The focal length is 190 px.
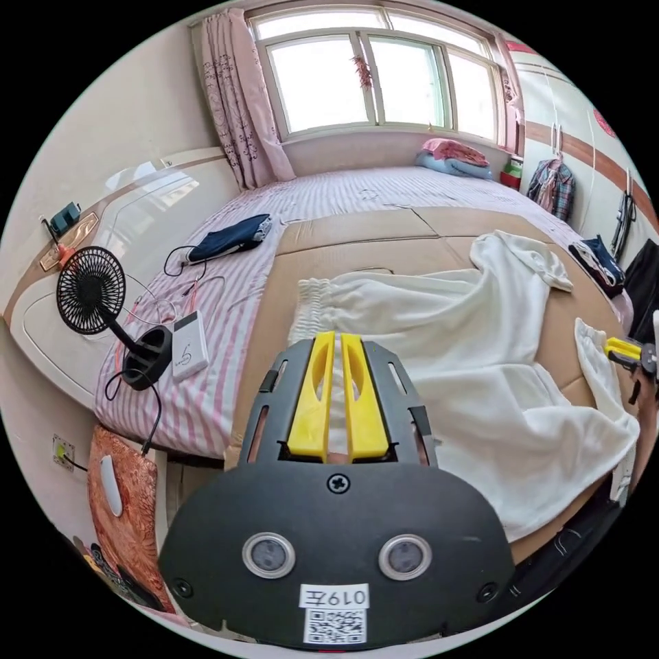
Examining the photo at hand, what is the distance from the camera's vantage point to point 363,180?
1.175 m

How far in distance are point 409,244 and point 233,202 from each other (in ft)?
5.078

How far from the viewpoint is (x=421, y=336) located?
0.954 feet

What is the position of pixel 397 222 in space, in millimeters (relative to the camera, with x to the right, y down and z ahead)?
(222, -390, 590)

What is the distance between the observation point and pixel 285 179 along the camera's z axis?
153.7 cm

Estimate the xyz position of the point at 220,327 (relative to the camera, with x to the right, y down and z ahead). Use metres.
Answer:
(-0.270, -0.018, 0.415)

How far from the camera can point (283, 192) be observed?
120.6 cm

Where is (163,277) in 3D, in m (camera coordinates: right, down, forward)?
(-0.732, -0.243, 0.616)

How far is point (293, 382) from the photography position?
0.282 ft

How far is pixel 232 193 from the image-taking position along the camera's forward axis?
1358 millimetres

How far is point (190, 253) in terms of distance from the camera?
25.43 inches

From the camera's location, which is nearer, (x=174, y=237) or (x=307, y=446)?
(x=307, y=446)

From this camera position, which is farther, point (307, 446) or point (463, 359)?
point (463, 359)

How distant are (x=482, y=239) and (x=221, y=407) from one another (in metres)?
0.838

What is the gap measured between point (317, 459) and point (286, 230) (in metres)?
0.786

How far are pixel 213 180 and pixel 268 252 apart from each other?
1.361m

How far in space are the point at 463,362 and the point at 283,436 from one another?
29.4cm

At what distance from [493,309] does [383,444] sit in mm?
393

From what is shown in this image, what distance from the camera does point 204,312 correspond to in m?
0.462

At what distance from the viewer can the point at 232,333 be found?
1.300ft

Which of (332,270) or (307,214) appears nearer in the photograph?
(332,270)

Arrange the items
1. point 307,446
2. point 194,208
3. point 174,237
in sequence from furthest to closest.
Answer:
point 194,208, point 174,237, point 307,446

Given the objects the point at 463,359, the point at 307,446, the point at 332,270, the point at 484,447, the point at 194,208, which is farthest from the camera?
the point at 194,208
